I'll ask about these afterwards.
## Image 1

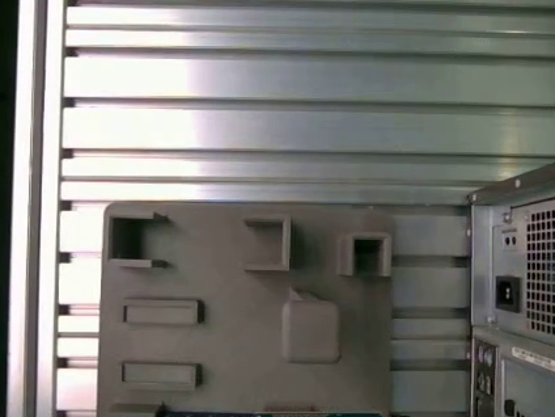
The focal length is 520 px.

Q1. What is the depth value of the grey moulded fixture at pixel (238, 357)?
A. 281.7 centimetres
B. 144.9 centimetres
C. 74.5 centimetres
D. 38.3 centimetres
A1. D. 38.3 centimetres

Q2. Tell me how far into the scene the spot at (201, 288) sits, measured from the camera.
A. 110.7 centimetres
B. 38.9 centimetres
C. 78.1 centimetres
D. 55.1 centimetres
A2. B. 38.9 centimetres

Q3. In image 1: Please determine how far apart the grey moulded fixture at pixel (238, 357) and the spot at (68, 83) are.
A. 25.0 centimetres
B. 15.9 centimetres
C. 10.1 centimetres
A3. A. 25.0 centimetres

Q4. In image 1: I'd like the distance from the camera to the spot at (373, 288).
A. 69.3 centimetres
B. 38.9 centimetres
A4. B. 38.9 centimetres

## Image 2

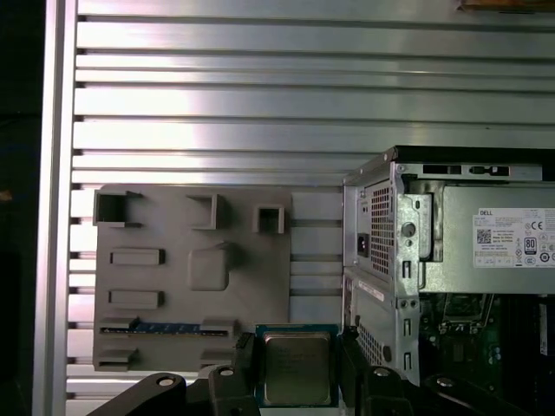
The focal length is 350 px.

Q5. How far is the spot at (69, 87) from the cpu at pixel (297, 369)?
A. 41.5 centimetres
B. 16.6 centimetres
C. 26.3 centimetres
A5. A. 41.5 centimetres

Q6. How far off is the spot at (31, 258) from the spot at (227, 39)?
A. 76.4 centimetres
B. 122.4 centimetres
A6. B. 122.4 centimetres

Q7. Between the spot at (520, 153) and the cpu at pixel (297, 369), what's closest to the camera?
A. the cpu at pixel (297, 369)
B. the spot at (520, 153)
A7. A. the cpu at pixel (297, 369)

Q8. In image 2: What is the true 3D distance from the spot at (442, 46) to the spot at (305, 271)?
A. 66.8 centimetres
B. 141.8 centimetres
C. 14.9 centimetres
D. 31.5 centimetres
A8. D. 31.5 centimetres

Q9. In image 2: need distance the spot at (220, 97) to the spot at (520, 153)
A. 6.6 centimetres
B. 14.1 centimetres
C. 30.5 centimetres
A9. C. 30.5 centimetres

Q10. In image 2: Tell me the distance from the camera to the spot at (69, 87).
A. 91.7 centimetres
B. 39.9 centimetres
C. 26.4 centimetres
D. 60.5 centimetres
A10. B. 39.9 centimetres

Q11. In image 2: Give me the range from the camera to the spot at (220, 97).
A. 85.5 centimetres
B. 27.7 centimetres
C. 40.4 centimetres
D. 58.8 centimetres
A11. C. 40.4 centimetres

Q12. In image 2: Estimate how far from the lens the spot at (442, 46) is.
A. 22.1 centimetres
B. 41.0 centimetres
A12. B. 41.0 centimetres

